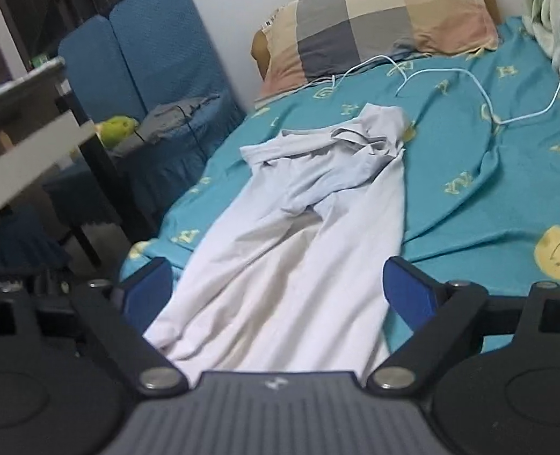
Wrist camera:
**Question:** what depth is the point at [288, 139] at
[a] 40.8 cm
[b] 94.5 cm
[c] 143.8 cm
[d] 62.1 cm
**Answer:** d

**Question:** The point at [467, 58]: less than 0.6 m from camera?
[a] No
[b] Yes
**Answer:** a

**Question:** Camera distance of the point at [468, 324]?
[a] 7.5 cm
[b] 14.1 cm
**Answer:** a

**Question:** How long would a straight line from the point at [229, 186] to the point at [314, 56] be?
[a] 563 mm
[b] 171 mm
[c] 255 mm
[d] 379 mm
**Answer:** a

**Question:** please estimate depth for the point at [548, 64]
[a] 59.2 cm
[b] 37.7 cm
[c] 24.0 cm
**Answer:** a

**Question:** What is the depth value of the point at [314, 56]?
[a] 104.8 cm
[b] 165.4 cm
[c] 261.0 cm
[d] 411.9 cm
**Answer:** a

